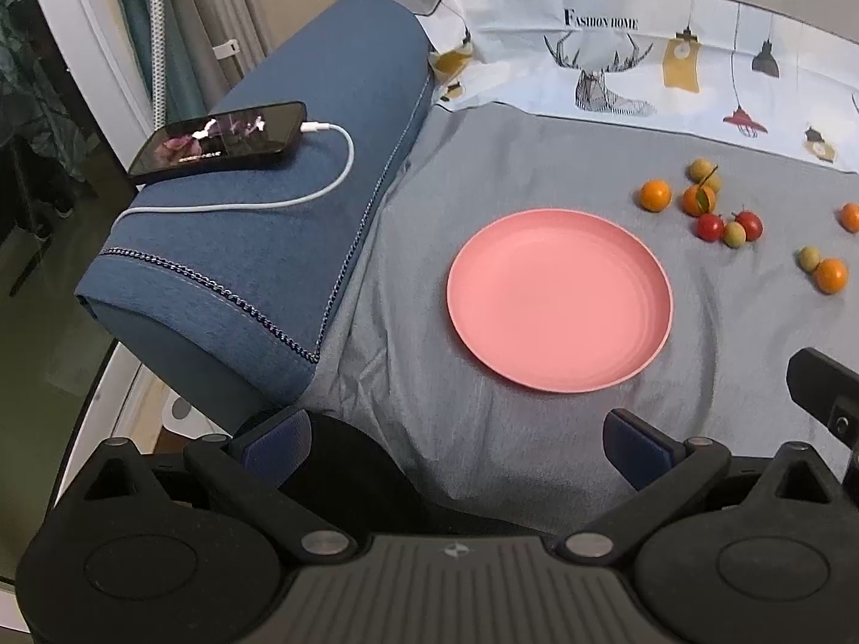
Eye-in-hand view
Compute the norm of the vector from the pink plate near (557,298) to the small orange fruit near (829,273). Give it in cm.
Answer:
31.2 centimeters.
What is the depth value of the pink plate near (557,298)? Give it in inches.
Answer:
15.8 inches.
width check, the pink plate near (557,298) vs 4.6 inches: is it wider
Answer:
Yes.
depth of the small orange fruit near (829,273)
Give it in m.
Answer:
0.362 meters.
